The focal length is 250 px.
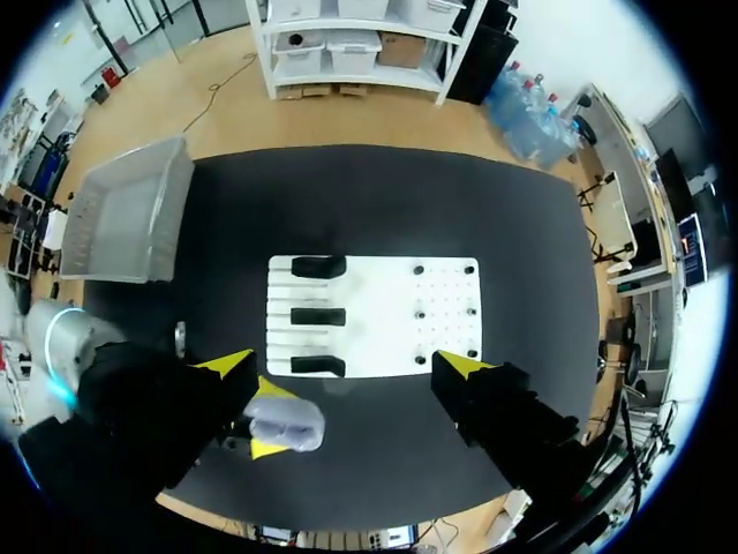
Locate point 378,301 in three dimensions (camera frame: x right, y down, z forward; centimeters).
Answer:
(3.1, 4.2, 31.1)

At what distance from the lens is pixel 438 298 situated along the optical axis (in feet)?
1.04

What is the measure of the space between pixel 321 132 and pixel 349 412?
1.39 m

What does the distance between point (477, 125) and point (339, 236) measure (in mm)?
1635

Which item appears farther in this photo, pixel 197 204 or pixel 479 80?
pixel 479 80

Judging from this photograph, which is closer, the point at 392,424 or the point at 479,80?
the point at 392,424

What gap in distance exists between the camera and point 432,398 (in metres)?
0.29

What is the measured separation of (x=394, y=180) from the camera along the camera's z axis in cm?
35.4

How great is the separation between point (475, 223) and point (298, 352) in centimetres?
32.3

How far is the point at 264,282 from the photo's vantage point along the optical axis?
12.33 inches

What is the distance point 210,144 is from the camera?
3.964 ft

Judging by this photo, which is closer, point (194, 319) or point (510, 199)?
point (194, 319)

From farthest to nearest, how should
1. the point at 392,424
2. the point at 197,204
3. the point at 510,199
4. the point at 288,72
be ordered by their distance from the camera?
1. the point at 288,72
2. the point at 510,199
3. the point at 197,204
4. the point at 392,424

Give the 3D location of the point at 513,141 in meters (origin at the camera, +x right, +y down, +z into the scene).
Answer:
(1.098, -0.882, 1.242)

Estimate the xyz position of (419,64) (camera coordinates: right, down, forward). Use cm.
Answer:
(43.1, -136.3, 114.6)

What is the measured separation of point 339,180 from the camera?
349 mm

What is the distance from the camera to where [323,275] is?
0.29 metres

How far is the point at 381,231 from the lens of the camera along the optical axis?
0.34 metres

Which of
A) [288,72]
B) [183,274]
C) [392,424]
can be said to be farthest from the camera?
[288,72]

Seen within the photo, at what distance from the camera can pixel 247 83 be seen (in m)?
1.33

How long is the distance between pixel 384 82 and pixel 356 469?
1752 millimetres

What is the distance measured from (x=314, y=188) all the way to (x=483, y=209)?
27.3 centimetres

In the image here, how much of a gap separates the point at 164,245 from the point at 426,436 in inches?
18.56
